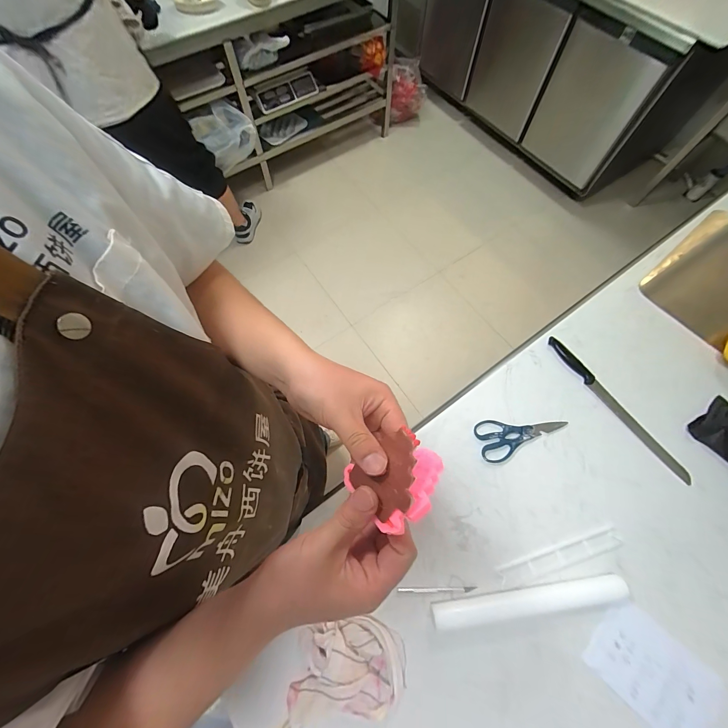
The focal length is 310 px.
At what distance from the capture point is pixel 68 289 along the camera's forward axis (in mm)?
167

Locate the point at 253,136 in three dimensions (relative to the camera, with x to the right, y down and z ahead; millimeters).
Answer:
(-645, -1325, 1812)

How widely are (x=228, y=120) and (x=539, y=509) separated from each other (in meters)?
2.262

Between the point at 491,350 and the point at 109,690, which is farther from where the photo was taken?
the point at 491,350

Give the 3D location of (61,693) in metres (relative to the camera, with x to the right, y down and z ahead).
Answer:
(-0.190, 0.208, 0.196)

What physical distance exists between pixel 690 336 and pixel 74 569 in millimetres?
1071

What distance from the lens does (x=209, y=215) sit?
11.70 inches

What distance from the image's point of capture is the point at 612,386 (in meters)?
0.664

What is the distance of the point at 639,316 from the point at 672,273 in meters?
0.219

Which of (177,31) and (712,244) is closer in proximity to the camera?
(712,244)

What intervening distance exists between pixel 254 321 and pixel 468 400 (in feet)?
1.605

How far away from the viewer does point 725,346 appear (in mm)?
661

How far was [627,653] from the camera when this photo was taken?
0.518 m

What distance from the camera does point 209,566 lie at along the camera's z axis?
0.932ft

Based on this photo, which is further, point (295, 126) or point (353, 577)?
point (295, 126)

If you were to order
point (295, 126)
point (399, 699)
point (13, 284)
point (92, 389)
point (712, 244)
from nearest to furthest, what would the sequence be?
point (13, 284)
point (92, 389)
point (399, 699)
point (712, 244)
point (295, 126)

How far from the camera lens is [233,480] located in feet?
0.967

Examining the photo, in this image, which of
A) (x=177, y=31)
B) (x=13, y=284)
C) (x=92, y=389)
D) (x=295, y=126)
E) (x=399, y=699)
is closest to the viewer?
(x=13, y=284)

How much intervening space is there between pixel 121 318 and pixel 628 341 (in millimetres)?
904

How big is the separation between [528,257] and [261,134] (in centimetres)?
185.5

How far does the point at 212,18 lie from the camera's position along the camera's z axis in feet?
4.946

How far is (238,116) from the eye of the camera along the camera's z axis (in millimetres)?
1740

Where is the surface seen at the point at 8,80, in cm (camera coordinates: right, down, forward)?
(-16.8, -13.4, 14.7)
